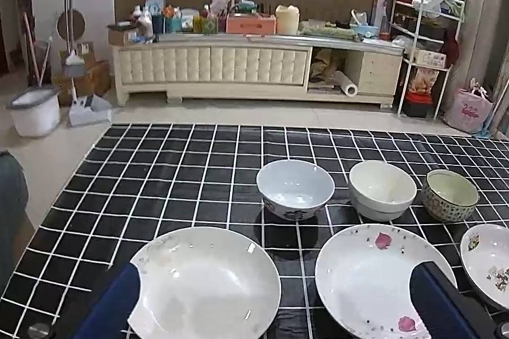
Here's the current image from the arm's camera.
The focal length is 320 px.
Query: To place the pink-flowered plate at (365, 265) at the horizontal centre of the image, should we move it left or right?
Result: Left.
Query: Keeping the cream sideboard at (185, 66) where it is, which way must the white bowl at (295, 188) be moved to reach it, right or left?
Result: Left.
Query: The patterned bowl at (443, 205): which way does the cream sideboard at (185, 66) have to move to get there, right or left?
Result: Right.
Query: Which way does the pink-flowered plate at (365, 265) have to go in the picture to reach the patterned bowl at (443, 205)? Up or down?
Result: Up.
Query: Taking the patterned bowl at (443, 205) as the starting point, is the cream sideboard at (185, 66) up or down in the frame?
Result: Up.
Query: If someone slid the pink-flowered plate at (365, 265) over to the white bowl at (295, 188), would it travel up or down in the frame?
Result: Up.
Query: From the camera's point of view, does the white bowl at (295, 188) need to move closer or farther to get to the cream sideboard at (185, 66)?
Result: Farther.
